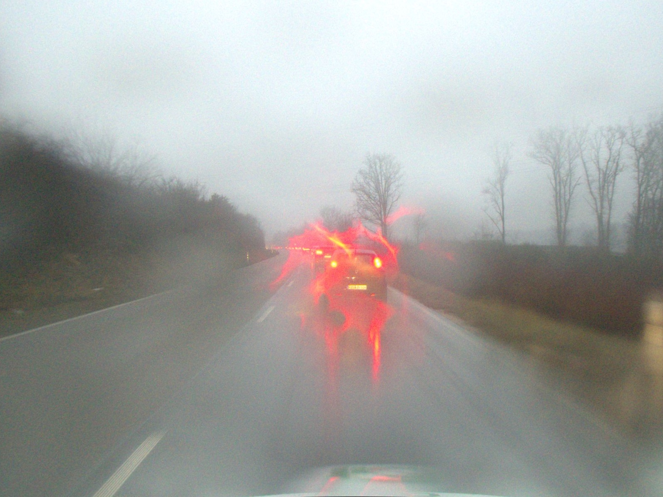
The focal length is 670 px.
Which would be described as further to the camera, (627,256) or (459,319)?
(459,319)

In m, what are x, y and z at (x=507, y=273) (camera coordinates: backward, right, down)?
(-27.77, 7.36, 0.99)

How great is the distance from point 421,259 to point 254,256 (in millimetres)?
16234

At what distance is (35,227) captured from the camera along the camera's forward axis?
75.9ft

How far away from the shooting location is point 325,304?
16691mm

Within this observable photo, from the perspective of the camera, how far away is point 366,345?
16632 millimetres

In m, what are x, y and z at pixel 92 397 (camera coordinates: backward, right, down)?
(-6.83, -2.40, 1.44)

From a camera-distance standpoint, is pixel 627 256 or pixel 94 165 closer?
pixel 627 256

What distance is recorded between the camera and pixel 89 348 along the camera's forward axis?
1002 cm

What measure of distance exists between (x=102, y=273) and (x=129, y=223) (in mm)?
9463

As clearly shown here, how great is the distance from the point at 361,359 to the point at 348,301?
1395 millimetres

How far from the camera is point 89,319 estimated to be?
14.5 metres

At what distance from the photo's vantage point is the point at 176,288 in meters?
23.8

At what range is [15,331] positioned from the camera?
473 inches

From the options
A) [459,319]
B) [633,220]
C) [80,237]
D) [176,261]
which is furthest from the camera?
[176,261]

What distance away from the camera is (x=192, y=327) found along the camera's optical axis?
1269cm

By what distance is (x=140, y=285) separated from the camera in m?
24.1

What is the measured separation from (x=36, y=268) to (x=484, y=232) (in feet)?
73.6

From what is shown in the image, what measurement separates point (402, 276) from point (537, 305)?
7101 mm

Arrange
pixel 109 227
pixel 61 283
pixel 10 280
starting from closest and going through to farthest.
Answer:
pixel 10 280 → pixel 61 283 → pixel 109 227

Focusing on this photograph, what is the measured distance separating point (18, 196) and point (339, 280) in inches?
507

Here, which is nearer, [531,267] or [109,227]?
[531,267]

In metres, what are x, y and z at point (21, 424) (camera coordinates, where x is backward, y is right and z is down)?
(-5.93, -2.70, 1.47)
